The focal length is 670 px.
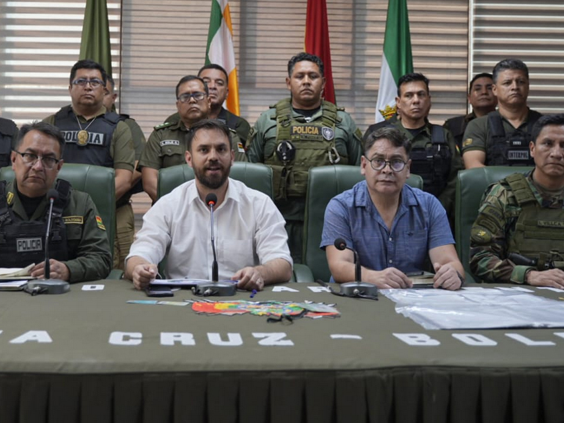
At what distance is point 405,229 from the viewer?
2.84m

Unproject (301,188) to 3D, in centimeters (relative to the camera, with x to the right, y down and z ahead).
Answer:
(11, -13, 384)

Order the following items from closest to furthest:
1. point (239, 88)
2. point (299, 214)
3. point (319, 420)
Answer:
point (319, 420), point (299, 214), point (239, 88)

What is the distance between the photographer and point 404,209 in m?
2.85

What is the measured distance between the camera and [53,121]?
160 inches

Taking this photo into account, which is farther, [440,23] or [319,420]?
[440,23]

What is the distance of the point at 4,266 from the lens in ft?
8.57

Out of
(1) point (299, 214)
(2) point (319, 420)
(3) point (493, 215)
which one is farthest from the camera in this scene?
(1) point (299, 214)

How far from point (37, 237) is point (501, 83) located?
9.44 feet

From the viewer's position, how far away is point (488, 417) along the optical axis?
130 cm

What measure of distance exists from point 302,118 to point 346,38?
2.07 meters

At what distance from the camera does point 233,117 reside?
14.5 feet

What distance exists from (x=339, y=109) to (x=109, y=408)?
10.6ft

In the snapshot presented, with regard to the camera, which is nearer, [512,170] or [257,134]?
[512,170]

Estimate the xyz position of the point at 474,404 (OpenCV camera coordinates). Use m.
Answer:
(0.37, 0.37, 1.30)

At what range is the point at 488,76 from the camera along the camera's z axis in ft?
15.5

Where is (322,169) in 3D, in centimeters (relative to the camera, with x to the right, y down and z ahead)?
(19, -20, 316)

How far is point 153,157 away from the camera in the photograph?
13.3 ft

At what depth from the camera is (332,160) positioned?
3.96 m

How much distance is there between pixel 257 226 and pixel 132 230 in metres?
1.57

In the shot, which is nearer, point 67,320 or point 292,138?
point 67,320

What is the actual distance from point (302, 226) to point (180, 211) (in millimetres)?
1164

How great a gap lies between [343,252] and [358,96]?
3.40 metres
